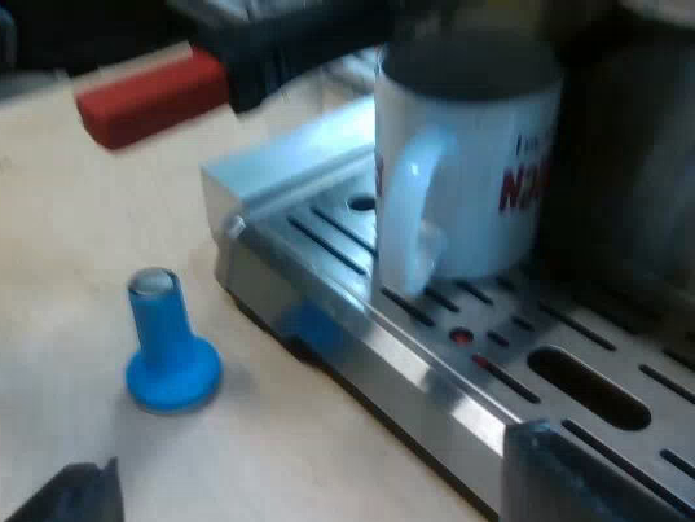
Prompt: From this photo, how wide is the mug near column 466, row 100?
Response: roughly 7.6 cm

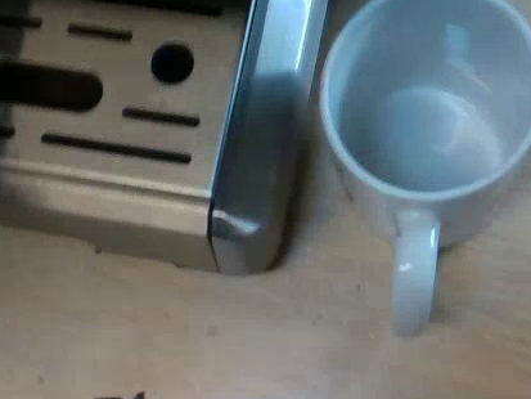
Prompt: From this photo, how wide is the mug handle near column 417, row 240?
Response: roughly 1.6 cm

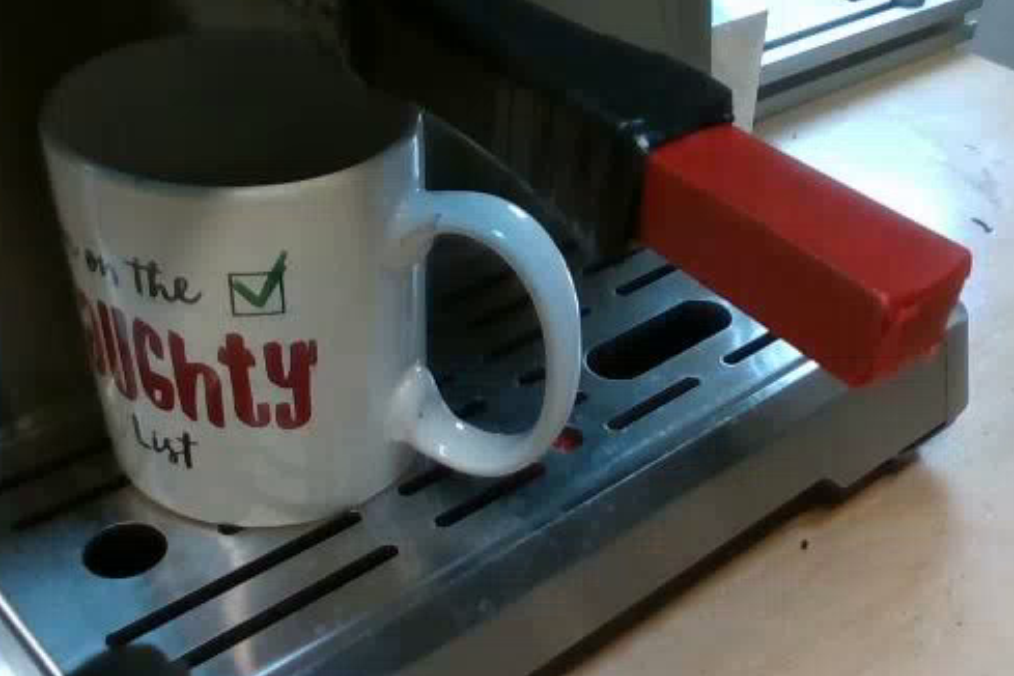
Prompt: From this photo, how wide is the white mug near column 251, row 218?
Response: roughly 10.1 cm

